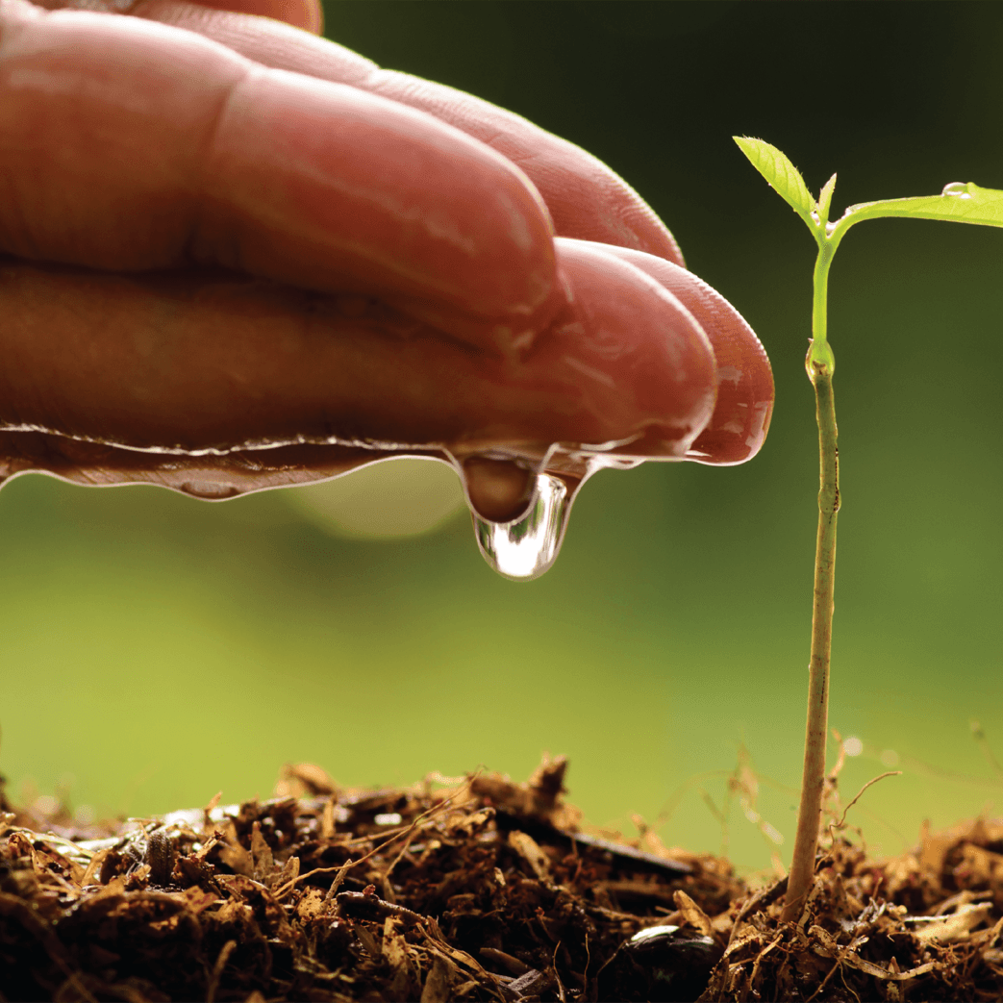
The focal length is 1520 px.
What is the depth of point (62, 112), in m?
0.086
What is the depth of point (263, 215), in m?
0.085
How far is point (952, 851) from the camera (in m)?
0.137
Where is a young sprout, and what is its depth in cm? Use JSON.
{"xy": [824, 370], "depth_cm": 9.4}
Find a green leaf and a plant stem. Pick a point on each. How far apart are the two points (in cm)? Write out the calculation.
Green leaf: pixel (989, 211), depth ≈ 9.3 cm
Plant stem: pixel (816, 601), depth ≈ 9.8 cm
Gap across the image ≈ 2.6 cm
Depth gap = 9.8 − 9.3 = 0.5 cm
Straight-line distance = √(gap across the image² + depth gap²) = √(2.6² + 0.5²) = 2.6 cm
